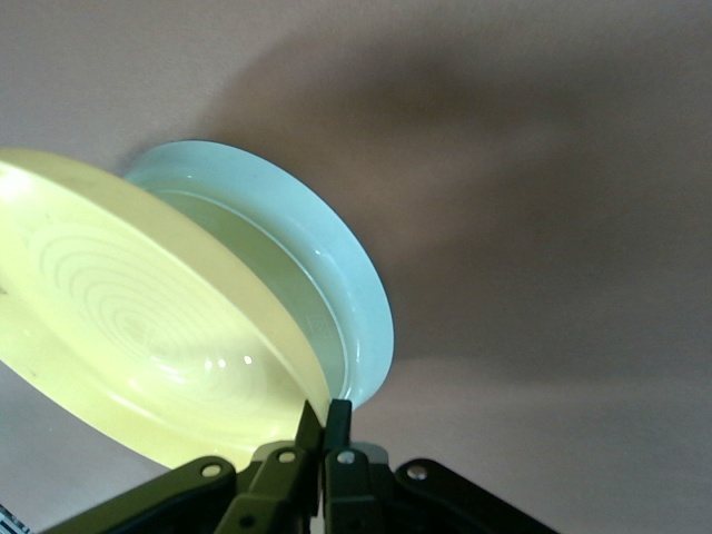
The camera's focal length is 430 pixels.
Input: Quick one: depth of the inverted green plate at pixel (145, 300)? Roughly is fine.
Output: 163 mm
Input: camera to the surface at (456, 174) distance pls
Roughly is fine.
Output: 158 mm
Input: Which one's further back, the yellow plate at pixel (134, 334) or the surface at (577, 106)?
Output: the yellow plate at pixel (134, 334)
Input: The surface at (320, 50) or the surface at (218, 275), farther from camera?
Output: the surface at (320, 50)
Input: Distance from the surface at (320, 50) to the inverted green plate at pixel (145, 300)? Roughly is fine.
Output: 113 mm
